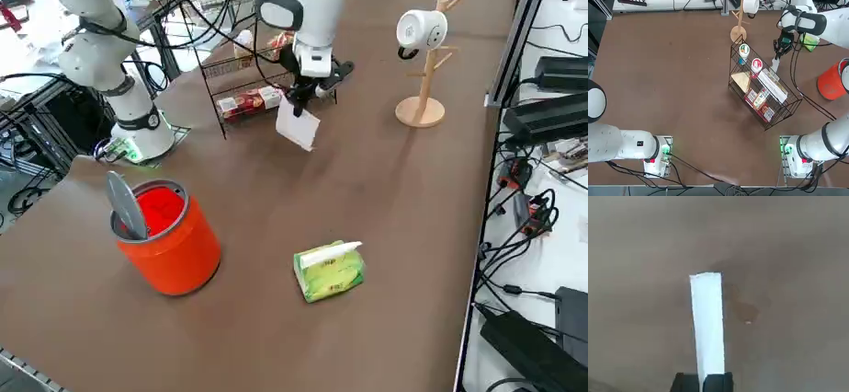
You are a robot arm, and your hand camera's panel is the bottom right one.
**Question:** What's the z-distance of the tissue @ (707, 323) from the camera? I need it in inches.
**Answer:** 6.1 inches

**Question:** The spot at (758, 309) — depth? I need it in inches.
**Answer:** 11.8 inches

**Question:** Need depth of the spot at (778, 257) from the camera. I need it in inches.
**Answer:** 10.8 inches

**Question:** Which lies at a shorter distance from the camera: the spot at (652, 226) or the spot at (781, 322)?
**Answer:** the spot at (652, 226)

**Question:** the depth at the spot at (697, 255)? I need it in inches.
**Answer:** 10.8 inches

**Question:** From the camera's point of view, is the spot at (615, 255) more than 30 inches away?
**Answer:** nope

